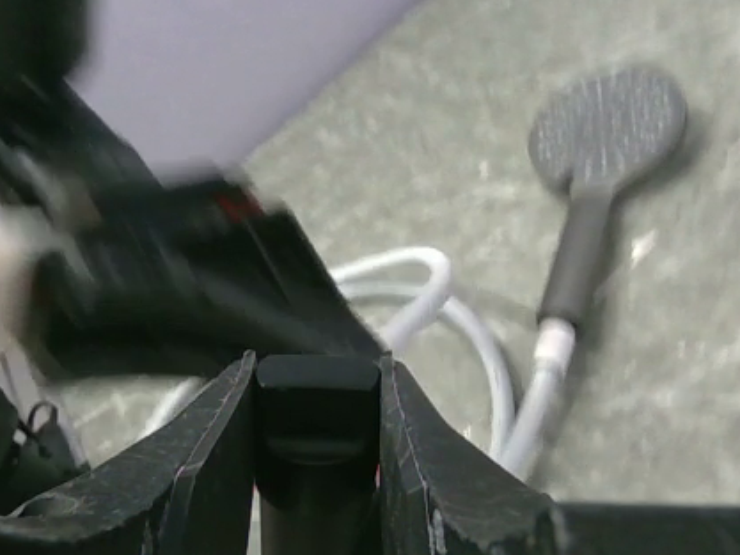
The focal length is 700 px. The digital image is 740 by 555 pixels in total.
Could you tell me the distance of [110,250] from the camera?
0.231m

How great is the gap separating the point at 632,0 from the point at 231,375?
69.2 centimetres

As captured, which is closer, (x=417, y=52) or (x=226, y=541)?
(x=226, y=541)

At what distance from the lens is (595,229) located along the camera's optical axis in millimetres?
489

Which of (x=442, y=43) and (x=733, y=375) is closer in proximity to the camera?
(x=733, y=375)

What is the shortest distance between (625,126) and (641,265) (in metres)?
0.117

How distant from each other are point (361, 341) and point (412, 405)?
6.51 inches

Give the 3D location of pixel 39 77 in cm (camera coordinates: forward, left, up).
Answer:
(25.7, 12.4, 7.5)

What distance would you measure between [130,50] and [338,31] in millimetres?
269

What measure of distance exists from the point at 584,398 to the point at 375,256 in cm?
24.0

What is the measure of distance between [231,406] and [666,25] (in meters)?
0.655

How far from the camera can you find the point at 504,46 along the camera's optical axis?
0.746m

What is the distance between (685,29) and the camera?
0.625 meters

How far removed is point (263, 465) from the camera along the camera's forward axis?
0.134 metres

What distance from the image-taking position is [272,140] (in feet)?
2.791

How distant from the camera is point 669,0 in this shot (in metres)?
0.665

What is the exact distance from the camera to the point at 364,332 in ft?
0.929

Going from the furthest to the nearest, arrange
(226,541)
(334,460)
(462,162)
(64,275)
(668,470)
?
(462,162) > (668,470) > (64,275) > (334,460) > (226,541)

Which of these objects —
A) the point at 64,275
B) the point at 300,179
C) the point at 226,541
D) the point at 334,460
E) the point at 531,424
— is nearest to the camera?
the point at 226,541

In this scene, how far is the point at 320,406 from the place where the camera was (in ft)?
0.433

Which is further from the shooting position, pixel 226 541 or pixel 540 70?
pixel 540 70

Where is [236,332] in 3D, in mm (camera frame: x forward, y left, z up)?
(259, 50, -21)

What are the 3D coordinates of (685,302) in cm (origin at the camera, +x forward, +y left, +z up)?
(44.7, -19.9, -1.6)
